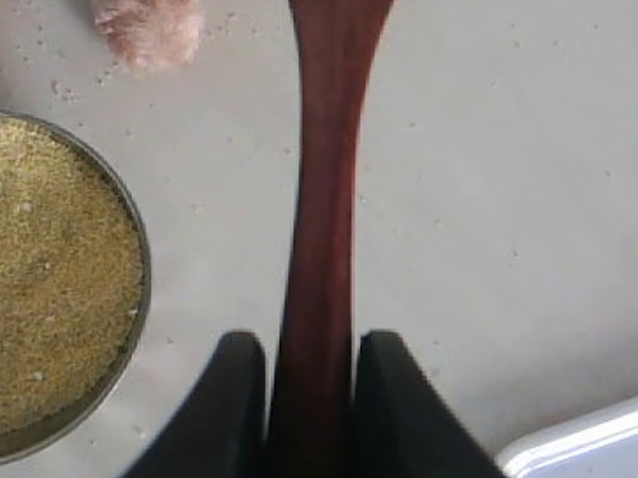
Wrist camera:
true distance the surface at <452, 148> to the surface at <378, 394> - 33.1 centimetres
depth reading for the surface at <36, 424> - 35.5 centimetres
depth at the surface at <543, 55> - 42.8 centimetres
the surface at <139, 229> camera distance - 34.2 centimetres
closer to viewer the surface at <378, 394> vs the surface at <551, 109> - The surface at <378, 394>
